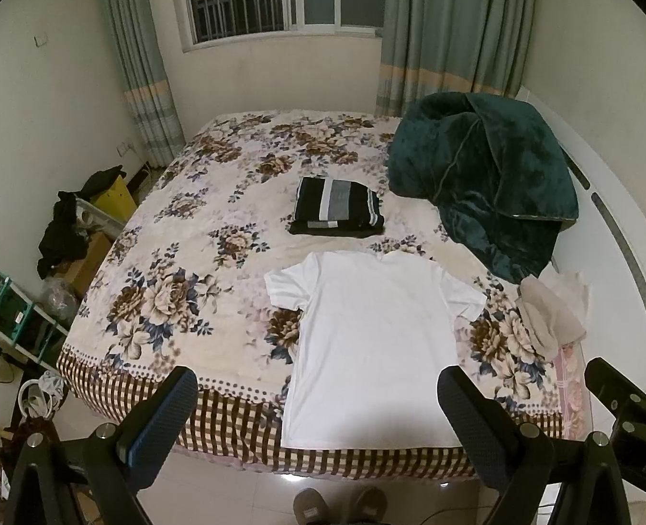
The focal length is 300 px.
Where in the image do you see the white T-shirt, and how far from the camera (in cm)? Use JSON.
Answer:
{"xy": [373, 340], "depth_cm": 79.6}

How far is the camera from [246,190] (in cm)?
120.6

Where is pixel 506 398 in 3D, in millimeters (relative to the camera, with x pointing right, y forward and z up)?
(553, 673, -394)

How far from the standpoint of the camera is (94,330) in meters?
0.78

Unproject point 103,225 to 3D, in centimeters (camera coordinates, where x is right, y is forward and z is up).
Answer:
(-140.8, 148.1, 26.9)

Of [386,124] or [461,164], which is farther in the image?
[386,124]

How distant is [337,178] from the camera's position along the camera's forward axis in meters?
1.25

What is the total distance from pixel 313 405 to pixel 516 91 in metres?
2.07

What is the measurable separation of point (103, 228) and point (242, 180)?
1.09 m

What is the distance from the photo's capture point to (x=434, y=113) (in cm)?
120.3

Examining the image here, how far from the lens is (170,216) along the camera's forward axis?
111.8cm

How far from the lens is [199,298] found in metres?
0.87

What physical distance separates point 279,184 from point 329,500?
1363 mm

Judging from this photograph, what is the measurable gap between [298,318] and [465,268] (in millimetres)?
620

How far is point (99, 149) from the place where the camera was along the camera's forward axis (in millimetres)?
1557

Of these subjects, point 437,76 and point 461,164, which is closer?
point 461,164

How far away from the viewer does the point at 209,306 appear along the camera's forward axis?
2.811 feet

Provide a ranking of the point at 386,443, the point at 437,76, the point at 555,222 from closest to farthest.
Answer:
the point at 386,443, the point at 555,222, the point at 437,76
